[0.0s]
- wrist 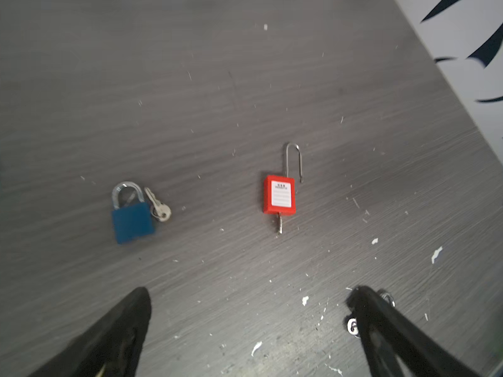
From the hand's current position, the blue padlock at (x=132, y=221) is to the left.
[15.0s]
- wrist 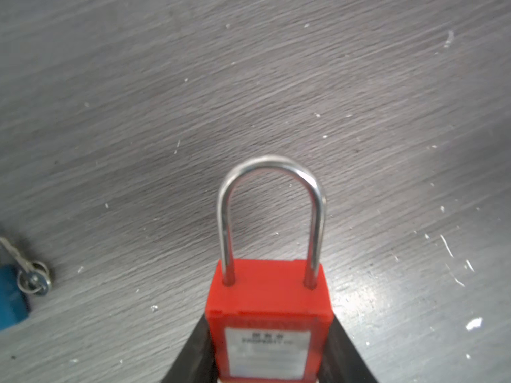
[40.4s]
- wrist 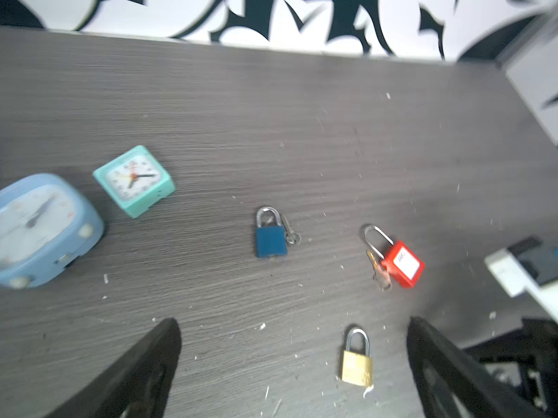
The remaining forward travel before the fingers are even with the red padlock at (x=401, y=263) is 7 in.
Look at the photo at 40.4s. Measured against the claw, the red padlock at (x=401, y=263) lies right.
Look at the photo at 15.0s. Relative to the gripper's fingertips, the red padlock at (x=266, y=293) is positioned 0 in right, 1 in up and 0 in back.
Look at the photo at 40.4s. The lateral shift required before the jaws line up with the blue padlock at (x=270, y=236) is 1 in left.
